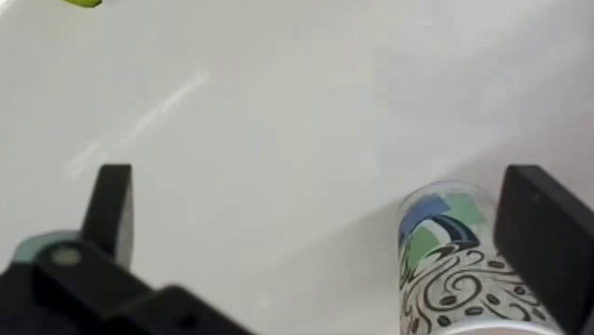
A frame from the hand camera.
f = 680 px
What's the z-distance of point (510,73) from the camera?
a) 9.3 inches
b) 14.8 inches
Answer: b
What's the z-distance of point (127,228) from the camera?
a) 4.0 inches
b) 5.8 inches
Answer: b
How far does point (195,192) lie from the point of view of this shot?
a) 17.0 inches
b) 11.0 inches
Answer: a
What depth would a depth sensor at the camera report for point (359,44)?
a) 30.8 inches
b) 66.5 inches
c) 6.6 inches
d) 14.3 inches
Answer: d
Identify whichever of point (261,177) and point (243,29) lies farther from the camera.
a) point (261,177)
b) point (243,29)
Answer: a
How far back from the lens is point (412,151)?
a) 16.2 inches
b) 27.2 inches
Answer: a
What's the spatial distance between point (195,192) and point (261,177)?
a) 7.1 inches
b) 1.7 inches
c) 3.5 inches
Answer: b
